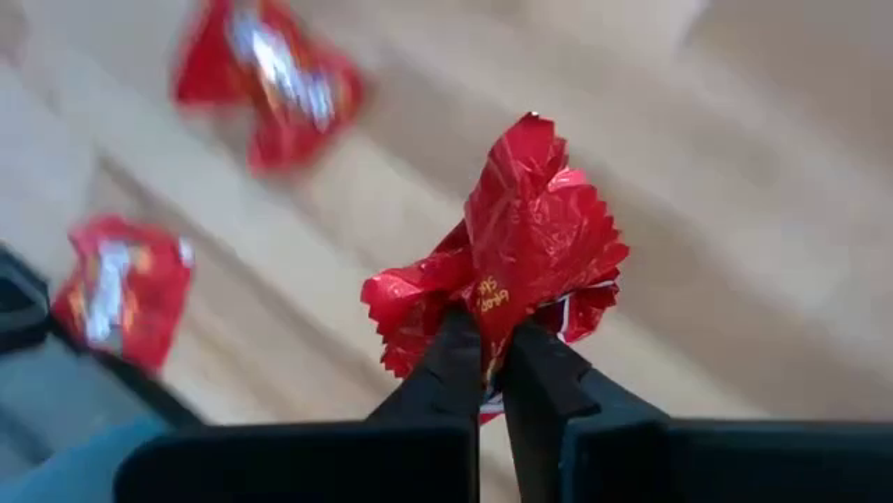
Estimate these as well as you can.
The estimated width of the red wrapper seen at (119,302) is 5.9 centimetres.
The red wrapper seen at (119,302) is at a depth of 24.0 centimetres.
